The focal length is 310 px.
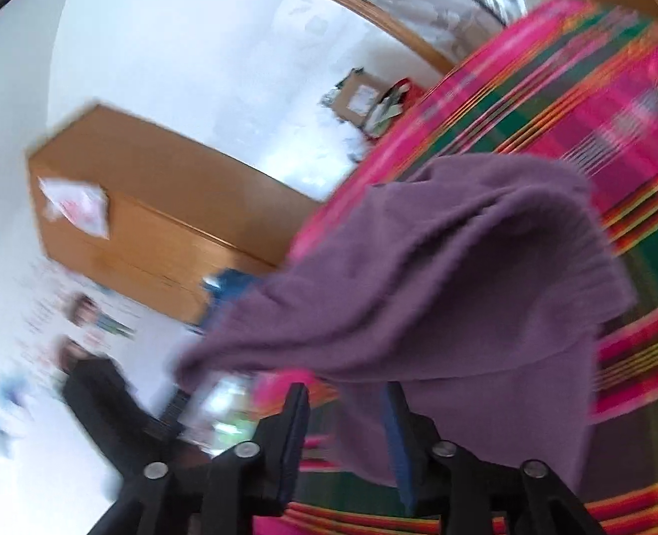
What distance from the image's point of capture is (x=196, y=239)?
3.920ft

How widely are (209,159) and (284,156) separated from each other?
391mm

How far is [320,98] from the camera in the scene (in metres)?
1.266

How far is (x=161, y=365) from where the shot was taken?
1.545 metres

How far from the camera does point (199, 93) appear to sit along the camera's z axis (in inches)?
49.47

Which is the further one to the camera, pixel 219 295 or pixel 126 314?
pixel 126 314

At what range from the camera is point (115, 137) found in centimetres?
115.8

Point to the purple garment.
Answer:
(447,279)

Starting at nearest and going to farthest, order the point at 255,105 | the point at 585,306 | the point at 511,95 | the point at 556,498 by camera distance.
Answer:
the point at 556,498 < the point at 585,306 < the point at 511,95 < the point at 255,105

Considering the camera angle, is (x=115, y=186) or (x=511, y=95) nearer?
(x=511, y=95)

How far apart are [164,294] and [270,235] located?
2.339 feet

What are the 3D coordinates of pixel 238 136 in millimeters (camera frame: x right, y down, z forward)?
(-472, -690, 1450)

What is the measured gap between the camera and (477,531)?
1.53 inches

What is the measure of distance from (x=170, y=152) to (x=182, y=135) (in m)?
0.186

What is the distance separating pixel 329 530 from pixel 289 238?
1.319 meters

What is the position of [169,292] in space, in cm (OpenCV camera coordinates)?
(-86.3, 11.2, 149.8)

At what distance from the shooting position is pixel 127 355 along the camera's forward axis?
1.459 metres

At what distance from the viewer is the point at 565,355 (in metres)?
0.114
